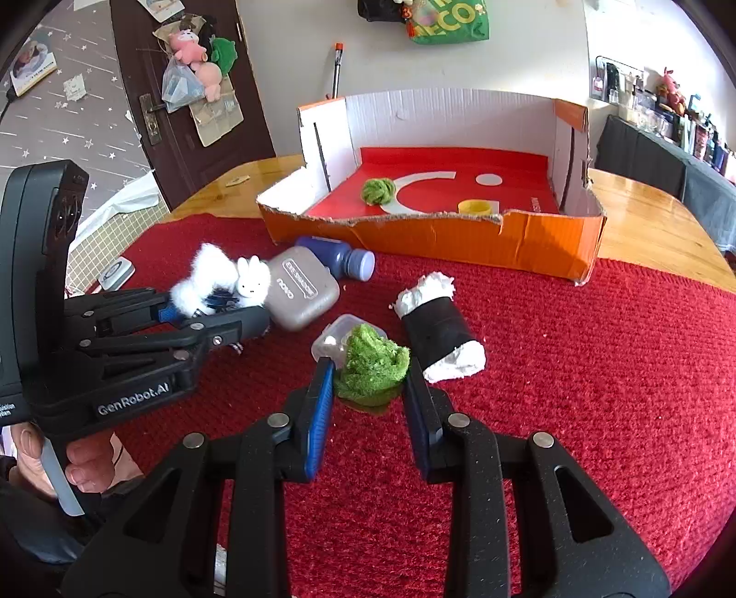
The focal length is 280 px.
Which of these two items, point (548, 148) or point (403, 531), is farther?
point (548, 148)

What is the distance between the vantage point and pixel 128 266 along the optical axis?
0.29 metres

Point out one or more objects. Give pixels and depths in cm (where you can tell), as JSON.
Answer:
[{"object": "red cloth", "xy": [575, 368], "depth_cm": 12.1}, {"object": "grey case", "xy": [301, 288], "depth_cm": 16.9}, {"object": "orange cardboard box", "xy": [437, 239], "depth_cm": 18.0}, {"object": "yellow ring", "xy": [475, 207]}, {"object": "dark blue bottle", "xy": [341, 260], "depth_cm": 19.4}, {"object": "green pom-pom", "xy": [373, 364], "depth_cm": 10.7}]

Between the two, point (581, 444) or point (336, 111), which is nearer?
point (581, 444)

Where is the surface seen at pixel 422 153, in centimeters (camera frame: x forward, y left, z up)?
(33.8, -7.4, 18.6)

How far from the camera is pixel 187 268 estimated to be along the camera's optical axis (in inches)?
10.61

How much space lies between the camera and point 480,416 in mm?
118

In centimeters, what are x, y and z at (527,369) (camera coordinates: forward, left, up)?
(12.9, -8.5, -3.9)

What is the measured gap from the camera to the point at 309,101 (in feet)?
4.09

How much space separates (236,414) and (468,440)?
12.8 cm

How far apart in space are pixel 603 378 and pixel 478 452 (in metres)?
0.11

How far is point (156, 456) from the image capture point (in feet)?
0.39

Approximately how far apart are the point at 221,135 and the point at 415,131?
1.33 m

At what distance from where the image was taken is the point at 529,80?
2.601 ft

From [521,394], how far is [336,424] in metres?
0.09

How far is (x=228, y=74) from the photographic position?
1.04m

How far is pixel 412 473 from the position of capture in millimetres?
105

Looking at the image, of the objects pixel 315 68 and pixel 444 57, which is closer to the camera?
pixel 444 57
